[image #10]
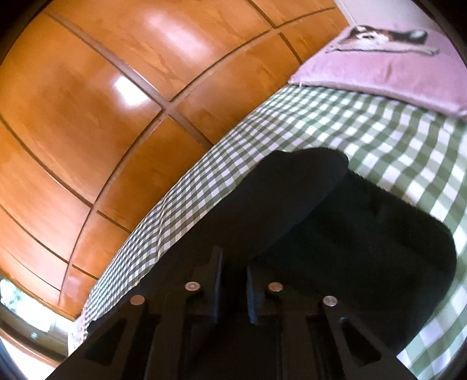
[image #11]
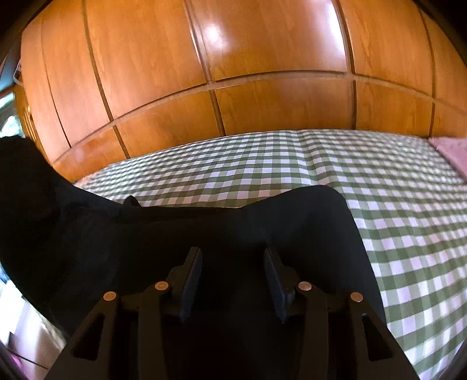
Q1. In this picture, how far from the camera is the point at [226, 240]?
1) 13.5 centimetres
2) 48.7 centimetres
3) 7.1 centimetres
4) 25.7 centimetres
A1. 1

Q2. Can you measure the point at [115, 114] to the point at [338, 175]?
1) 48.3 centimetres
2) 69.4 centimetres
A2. 2

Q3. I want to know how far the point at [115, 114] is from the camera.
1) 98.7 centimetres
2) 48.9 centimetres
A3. 2

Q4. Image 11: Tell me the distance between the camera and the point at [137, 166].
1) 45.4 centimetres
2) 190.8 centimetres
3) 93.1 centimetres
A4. 1

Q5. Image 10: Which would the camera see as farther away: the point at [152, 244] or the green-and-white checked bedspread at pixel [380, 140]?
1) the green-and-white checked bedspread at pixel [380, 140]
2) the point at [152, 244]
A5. 2

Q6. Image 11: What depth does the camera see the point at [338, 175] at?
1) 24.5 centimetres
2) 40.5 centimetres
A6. 1

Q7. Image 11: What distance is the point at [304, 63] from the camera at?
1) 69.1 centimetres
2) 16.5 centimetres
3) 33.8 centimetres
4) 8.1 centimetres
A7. 3

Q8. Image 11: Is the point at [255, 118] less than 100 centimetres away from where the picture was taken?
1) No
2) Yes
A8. 2

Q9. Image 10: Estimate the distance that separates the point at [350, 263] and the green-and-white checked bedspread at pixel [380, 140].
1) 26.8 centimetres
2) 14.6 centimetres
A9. 2

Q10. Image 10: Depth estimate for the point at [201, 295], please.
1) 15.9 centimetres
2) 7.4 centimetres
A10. 2

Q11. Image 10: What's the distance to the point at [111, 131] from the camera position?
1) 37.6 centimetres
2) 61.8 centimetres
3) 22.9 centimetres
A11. 1

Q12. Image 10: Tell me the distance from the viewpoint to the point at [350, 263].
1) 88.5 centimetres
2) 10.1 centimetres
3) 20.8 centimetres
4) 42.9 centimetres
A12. 2

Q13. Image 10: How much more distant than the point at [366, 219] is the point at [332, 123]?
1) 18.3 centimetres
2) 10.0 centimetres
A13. 2

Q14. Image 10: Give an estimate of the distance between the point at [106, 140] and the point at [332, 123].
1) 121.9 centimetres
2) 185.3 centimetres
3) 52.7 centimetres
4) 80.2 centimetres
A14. 3

